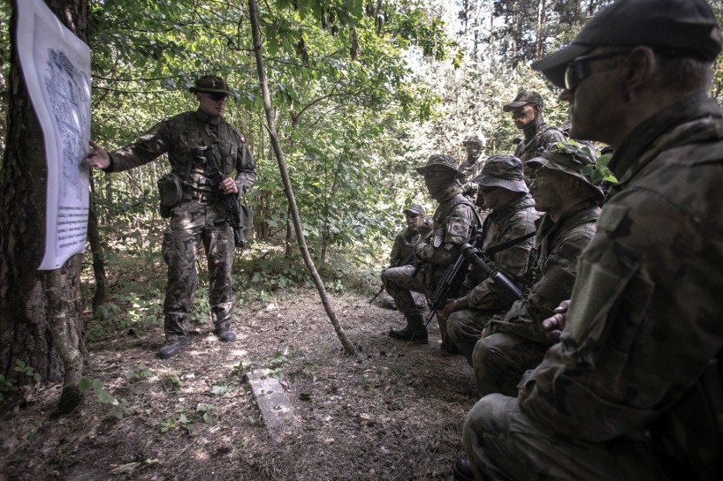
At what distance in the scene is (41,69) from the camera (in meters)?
1.42

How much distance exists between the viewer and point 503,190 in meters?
3.43

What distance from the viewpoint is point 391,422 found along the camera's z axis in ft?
8.52

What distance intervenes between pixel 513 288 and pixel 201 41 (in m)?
5.08

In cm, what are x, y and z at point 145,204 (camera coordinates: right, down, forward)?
(-256, -43, 430)

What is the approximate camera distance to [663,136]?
3.63 feet

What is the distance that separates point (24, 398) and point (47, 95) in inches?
76.2

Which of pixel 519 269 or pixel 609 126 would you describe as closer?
pixel 609 126

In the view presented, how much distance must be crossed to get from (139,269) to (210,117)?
3825mm

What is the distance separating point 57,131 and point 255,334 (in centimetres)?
305

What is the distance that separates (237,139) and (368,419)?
311 centimetres

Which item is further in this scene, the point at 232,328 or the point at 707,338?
the point at 232,328

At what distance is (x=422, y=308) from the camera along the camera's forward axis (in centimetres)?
542

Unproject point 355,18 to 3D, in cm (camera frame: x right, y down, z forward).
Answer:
(-5, -187, 304)

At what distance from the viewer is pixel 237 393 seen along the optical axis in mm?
2822

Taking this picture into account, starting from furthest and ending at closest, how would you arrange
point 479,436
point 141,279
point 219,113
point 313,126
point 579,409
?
1. point 313,126
2. point 141,279
3. point 219,113
4. point 479,436
5. point 579,409

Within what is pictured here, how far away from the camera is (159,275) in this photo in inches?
234

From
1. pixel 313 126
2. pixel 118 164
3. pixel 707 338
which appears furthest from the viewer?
pixel 313 126

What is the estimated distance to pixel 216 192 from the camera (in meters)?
3.80

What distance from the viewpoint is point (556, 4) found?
1846 centimetres

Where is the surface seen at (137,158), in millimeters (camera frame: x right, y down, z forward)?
(-1983, -728, 3211)

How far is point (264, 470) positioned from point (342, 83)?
5658mm

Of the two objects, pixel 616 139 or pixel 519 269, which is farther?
pixel 519 269
